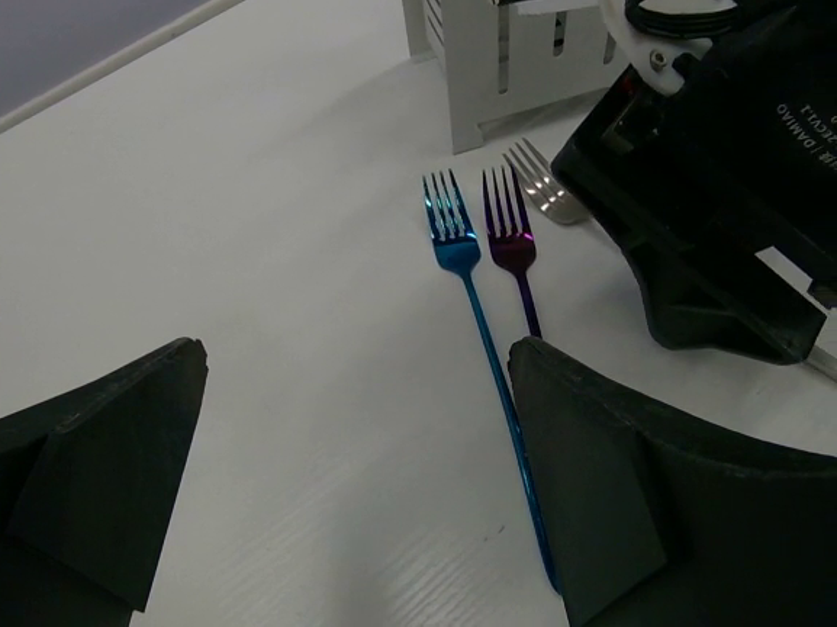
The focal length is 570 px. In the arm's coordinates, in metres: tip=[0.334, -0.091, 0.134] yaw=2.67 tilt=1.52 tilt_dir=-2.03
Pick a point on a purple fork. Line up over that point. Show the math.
Purple fork: pixel (511, 243)
Where the gripper would land: (420, 487)
Offset right in the image ≈ 0.056 m
Offset up in the image ≈ 0.125 m
Image right, in the arm's axes = (cos(yaw), sin(yaw)) = (cos(2.67), sin(2.67)) = (-0.891, 0.454)
Image up, in the arm's axes = (-sin(yaw), cos(yaw)) = (-0.454, -0.891)
Move = offset right · image right + offset up · image up = 0.056 · (-0.891, 0.454) + 0.125 · (-0.454, -0.891) = (-0.107, -0.086) m
Target = tip + move = (0.334, -0.091) + (-0.107, -0.086) = (0.227, -0.177) m
Distance to move = √((-0.107)² + (-0.086)²) = 0.137 m
Lined up before moving (within 0.02 m)? 0.137 ≥ 0.02, so no
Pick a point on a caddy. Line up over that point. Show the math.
Caddy: pixel (467, 32)
Where the gripper would land: (420, 487)
Offset right in the image ≈ 0.046 m
Offset up in the image ≈ 0.200 m
Image right, in the arm's axes = (cos(yaw), sin(yaw)) = (cos(2.67), sin(2.67)) = (-0.891, 0.454)
Image up, in the arm's axes = (-sin(yaw), cos(yaw)) = (-0.454, -0.891)
Move = offset right · image right + offset up · image up = 0.046 · (-0.891, 0.454) + 0.200 · (-0.454, -0.891) = (-0.132, -0.157) m
Target = tip + move = (0.334, -0.091) + (-0.132, -0.157) = (0.202, -0.248) m
Distance to move = √((-0.132)² + (-0.157)²) = 0.205 m
Lined up before moving (within 0.02 m)? 0.205 ≥ 0.02, so no
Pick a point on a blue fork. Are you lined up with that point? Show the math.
Blue fork: pixel (475, 308)
Where the gripper would land: (420, 487)
Offset right in the image ≈ 0.032 m
Offset up in the image ≈ 0.086 m
Image right, in the arm's axes = (cos(yaw), sin(yaw)) = (cos(2.67), sin(2.67)) = (-0.891, 0.454)
Image up, in the arm's axes = (-sin(yaw), cos(yaw)) = (-0.454, -0.891)
Move = offset right · image right + offset up · image up = 0.032 · (-0.891, 0.454) + 0.086 · (-0.454, -0.891) = (-0.068, -0.062) m
Target = tip + move = (0.334, -0.091) + (-0.068, -0.062) = (0.266, -0.153) m
Distance to move = √((-0.068)² + (-0.062)²) = 0.092 m
Lined up (within 0.02 m)? 0.092 ≥ 0.02, so no
